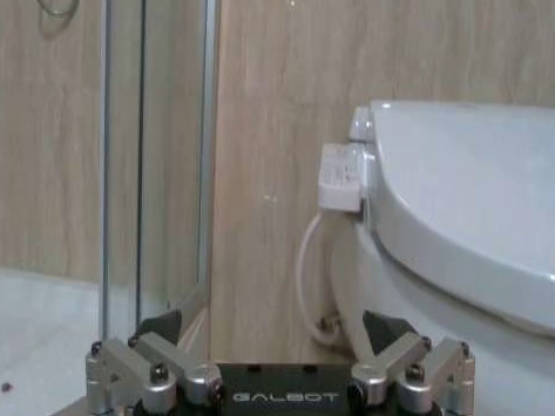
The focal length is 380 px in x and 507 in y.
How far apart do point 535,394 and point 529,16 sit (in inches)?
28.90

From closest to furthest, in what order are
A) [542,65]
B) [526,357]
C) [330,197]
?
1. [526,357]
2. [330,197]
3. [542,65]

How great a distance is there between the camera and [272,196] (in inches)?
37.53

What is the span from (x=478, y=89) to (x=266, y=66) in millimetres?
492

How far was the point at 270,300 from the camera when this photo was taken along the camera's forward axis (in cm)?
97.9

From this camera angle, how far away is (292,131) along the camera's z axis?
934mm

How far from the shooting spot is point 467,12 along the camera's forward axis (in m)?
0.872

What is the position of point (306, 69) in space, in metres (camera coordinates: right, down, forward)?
(0.071, -0.250, 0.916)

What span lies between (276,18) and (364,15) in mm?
206

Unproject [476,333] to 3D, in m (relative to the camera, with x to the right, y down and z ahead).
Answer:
(0.206, 0.097, 0.408)

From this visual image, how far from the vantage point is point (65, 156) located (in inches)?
38.16

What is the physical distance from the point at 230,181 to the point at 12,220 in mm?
615

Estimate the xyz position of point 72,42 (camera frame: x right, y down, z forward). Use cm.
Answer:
(-52.6, -31.9, 93.7)

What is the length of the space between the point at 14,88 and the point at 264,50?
671mm

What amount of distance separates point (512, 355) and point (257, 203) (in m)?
0.646

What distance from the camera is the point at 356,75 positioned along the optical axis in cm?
90.9

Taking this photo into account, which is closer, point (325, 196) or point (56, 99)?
point (325, 196)

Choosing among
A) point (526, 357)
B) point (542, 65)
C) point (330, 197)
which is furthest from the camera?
point (542, 65)

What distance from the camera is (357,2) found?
0.890 m

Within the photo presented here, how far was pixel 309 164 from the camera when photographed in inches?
36.90

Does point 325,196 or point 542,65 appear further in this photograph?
point 542,65

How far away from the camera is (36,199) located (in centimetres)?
98.6

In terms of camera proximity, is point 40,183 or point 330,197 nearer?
point 330,197
